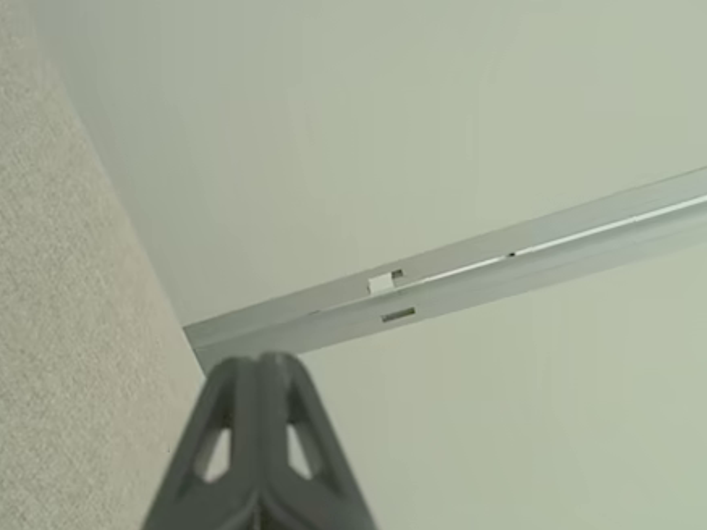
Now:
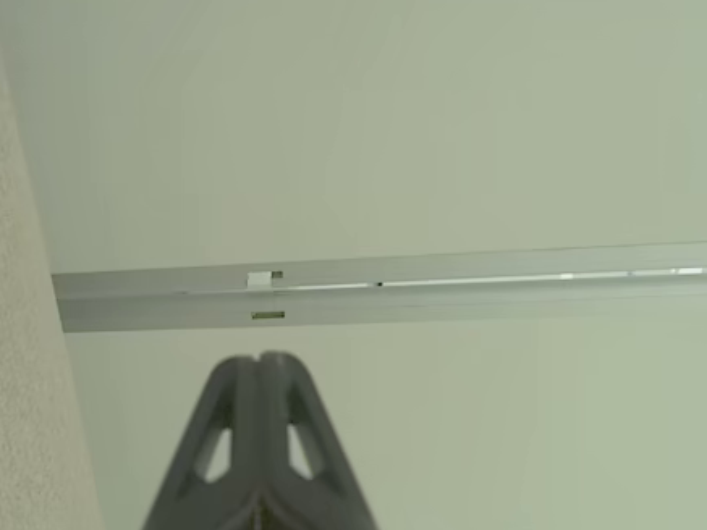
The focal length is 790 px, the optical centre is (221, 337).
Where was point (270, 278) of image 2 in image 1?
[392, 279]
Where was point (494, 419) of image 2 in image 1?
[665, 363]
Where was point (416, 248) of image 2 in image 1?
[536, 209]
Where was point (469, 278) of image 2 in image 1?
[601, 226]
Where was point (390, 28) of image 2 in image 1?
[453, 3]
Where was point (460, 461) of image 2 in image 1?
[640, 414]
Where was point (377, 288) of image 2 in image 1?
[506, 259]
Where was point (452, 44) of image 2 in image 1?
[520, 0]
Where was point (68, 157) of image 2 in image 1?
[176, 212]
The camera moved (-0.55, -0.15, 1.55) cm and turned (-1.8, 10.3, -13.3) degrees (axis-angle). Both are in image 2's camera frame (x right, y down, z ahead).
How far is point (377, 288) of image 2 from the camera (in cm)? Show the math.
In image 1: (506, 259)
Lens distortion: small
Without the rotation = (506, 259) rotated by (1.8, -10.3, 13.3) degrees = (368, 287)
Disparity in x = 368 - 377 = -9 px, too small to triangulate
Estimated depth ≈ 76.6 cm
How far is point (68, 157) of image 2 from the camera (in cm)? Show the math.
In image 1: (176, 212)
Lens distortion: small
Without the rotation = (176, 212) rotated by (1.8, -10.3, 13.3) degrees = (65, 159)
Disparity in x = 65 - 68 = -3 px, too small to triangulate
Estimated depth ≈ 73.8 cm
